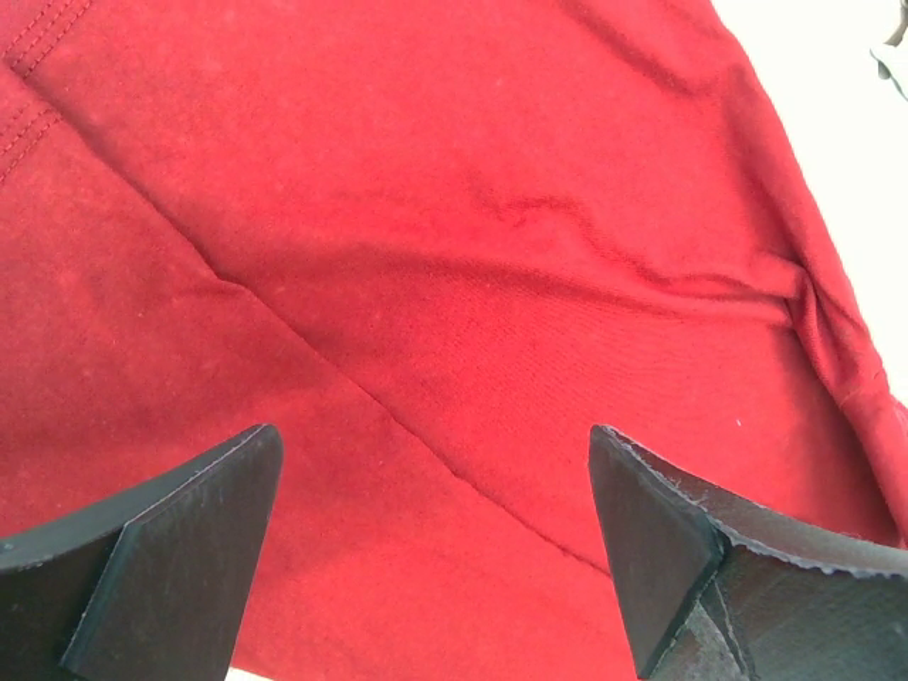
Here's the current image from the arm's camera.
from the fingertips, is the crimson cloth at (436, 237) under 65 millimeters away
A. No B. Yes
A. No

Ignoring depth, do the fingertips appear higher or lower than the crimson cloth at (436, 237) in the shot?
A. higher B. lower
B. lower

